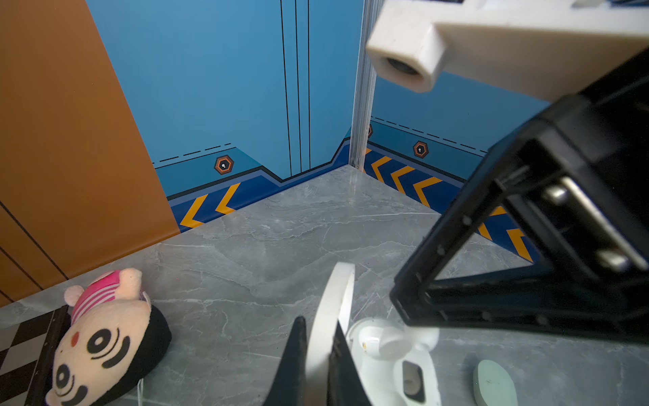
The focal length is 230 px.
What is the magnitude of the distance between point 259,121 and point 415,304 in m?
0.543

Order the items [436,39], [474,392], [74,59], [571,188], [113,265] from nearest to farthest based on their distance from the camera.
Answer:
[571,188]
[436,39]
[474,392]
[74,59]
[113,265]

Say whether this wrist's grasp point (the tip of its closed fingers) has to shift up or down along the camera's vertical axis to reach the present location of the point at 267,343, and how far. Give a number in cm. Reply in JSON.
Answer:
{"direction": "down", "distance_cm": 15.1}

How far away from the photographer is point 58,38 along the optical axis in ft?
1.040

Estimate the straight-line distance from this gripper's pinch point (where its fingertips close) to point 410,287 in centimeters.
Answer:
4.4

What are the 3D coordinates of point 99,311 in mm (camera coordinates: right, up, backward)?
(-264, -129, -277)

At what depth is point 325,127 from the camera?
700mm

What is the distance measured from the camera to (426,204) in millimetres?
687

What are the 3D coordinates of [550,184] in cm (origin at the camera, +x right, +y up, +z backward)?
(7.0, 0.4, -6.8)

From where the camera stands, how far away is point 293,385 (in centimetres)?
6.1

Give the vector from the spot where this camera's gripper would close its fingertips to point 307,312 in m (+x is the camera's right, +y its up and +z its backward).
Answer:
(-0.014, -0.126, -0.284)

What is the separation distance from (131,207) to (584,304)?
23.74 inches

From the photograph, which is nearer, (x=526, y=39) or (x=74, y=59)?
(x=526, y=39)

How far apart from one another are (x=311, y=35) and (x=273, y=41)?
0.355ft

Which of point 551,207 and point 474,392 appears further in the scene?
point 474,392

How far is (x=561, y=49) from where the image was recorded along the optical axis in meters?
0.073

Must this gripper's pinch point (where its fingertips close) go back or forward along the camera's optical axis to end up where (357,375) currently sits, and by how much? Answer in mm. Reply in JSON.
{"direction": "back", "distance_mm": 31}

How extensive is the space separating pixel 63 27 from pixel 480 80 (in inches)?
19.95

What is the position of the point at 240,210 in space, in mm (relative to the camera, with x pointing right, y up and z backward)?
(-196, -30, -590)

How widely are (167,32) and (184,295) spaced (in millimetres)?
423

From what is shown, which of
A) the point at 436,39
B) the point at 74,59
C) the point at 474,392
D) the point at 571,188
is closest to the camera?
the point at 571,188

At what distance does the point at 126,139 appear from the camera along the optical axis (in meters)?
0.411

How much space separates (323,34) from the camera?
569 millimetres

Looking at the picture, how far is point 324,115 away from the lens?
68.2cm

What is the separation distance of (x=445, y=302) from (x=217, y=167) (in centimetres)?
54.5

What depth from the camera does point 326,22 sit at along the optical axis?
1.837ft

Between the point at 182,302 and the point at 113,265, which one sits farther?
the point at 113,265
